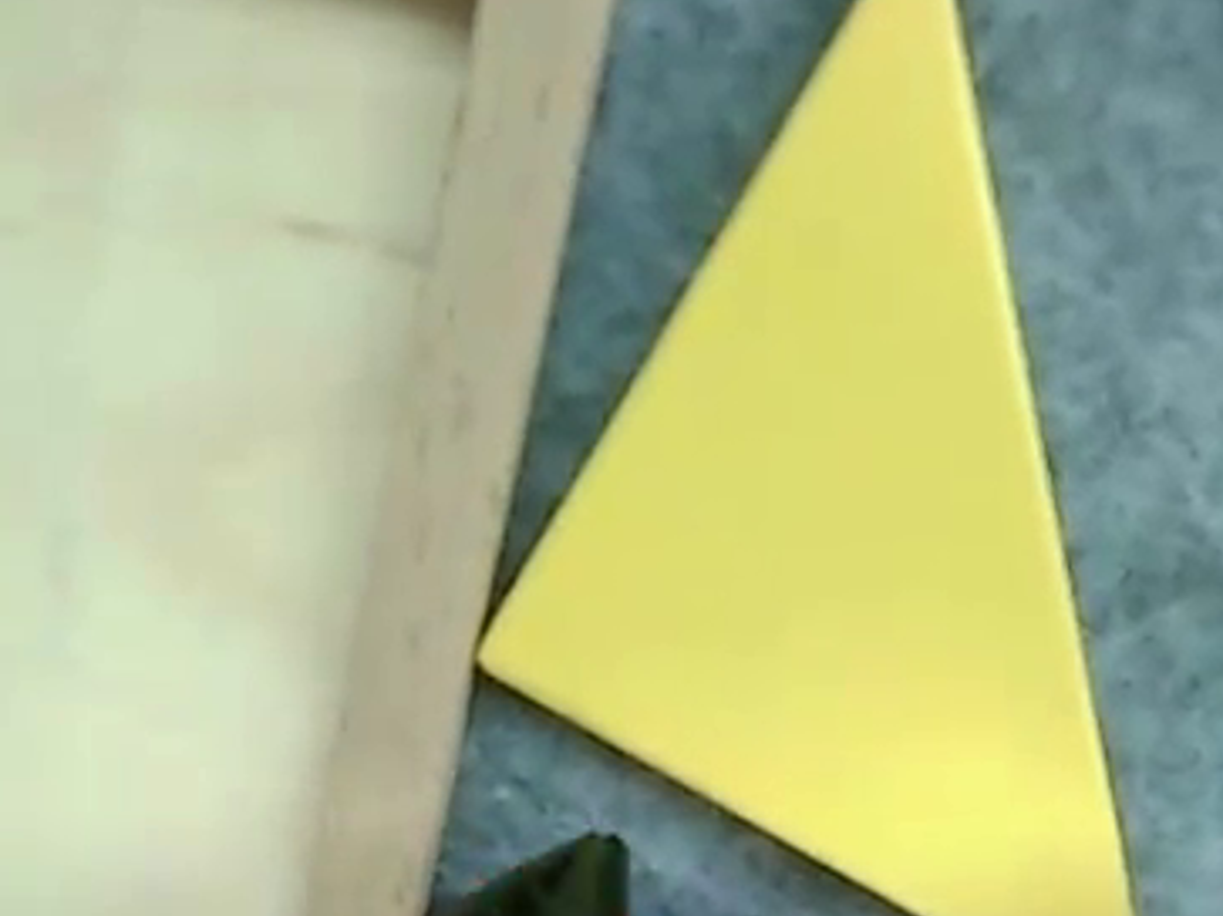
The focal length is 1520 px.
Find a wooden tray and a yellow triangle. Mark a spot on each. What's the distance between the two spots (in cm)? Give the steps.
Wooden tray: pixel (96, 149), depth ≈ 12.2 cm
Yellow triangle: pixel (793, 594), depth ≈ 12.6 cm
Gap across the image ≈ 6.7 cm
Depth gap = 12.6 − 12.2 = 0.4 cm
Total distance = √(gap across the image² + depth gap²) = √(6.7² + 0.4²) = 6.7 cm
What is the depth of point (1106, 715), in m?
0.137
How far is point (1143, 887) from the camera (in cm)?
14.1
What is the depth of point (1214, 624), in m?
0.135
